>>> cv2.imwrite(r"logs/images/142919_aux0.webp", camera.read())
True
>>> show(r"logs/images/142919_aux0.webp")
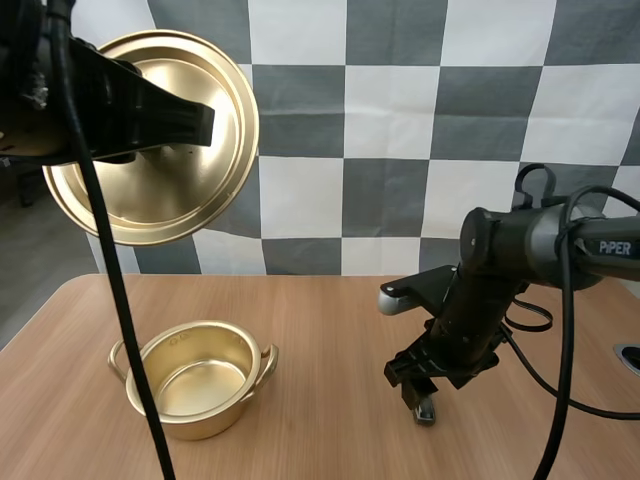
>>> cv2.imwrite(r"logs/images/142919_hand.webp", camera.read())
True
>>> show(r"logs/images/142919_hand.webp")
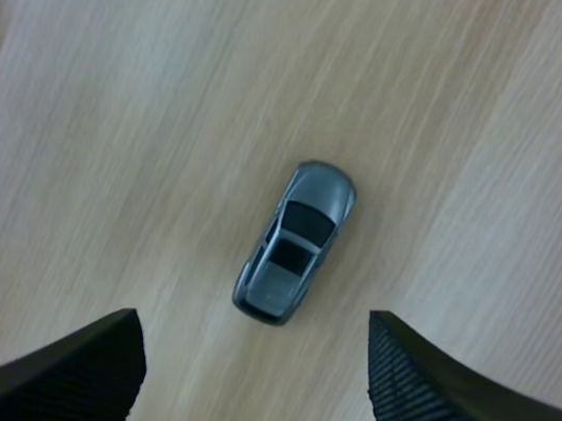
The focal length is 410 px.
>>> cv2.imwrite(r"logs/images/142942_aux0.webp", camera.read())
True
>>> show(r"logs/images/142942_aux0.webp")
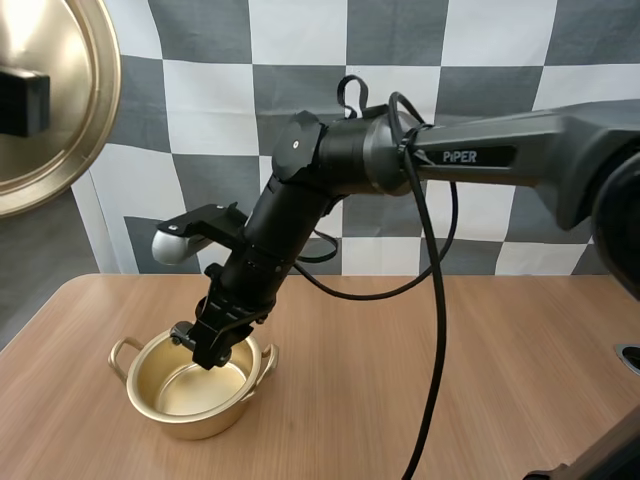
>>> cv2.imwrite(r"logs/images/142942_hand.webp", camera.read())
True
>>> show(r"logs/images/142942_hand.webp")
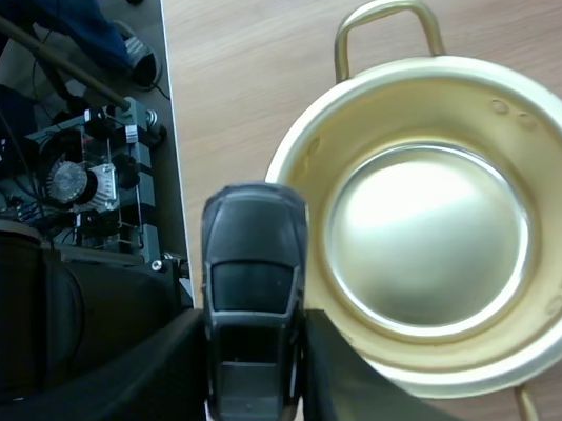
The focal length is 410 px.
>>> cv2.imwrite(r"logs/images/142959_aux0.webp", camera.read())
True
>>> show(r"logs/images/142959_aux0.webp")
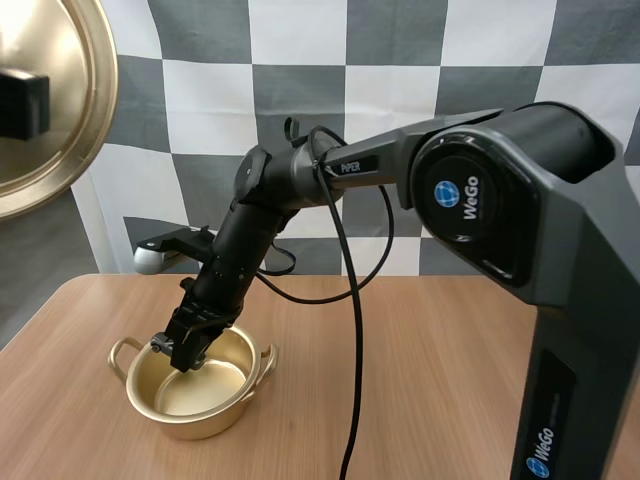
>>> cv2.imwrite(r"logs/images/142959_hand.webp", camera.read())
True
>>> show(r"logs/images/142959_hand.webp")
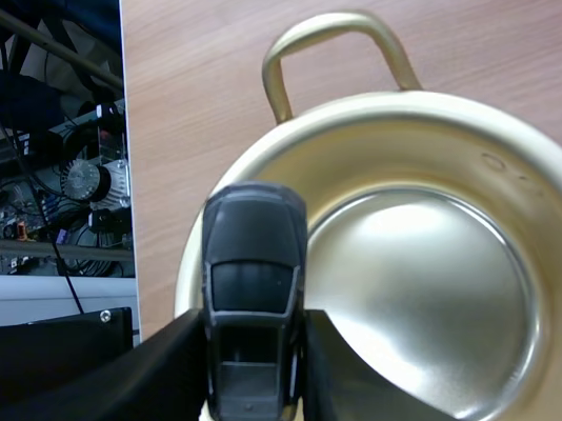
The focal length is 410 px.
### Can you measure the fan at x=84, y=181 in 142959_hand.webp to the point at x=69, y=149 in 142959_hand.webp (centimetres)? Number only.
33

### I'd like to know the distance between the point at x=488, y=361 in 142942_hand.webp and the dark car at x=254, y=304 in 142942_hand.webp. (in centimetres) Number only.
12

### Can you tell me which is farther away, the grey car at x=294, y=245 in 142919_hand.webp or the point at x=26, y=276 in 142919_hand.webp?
point at x=26, y=276 in 142919_hand.webp

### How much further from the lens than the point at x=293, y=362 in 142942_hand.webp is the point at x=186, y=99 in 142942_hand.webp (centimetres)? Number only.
22

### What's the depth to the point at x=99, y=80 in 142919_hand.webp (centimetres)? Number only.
17

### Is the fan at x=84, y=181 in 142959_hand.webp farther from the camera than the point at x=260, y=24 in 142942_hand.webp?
Yes

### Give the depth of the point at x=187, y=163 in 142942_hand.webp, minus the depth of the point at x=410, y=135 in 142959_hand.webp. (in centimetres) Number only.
17

